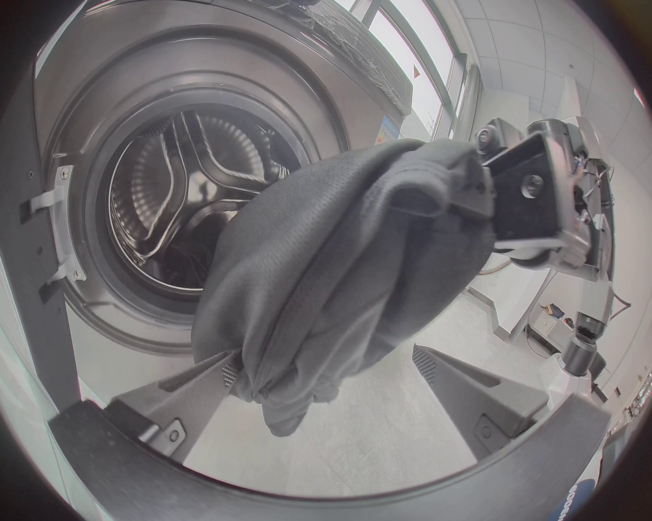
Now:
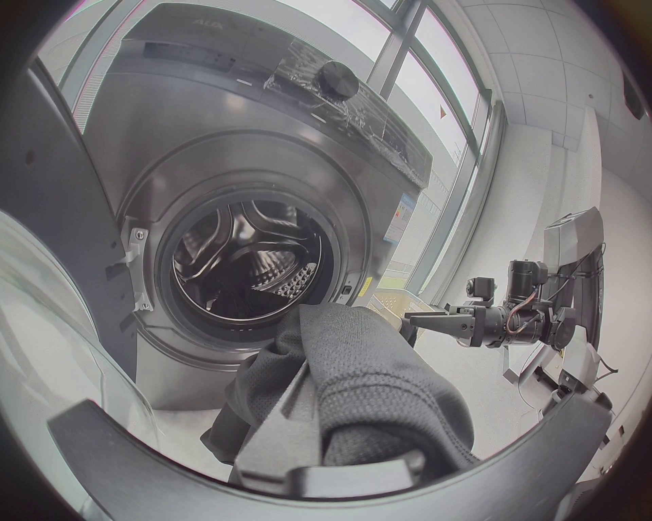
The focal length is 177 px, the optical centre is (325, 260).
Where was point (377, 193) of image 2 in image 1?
[355, 108]
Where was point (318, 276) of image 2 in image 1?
hidden
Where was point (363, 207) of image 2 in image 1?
[339, 123]
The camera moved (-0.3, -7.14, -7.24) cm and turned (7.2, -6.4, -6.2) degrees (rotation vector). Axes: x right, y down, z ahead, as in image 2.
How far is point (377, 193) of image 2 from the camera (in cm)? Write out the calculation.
Match in image 1: (355, 108)
Lens distortion: too large to triangulate
Depth ≈ 30.7 cm
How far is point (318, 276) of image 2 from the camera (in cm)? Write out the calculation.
Match in image 1: hidden, so can't triangulate
Depth ≈ 39.4 cm
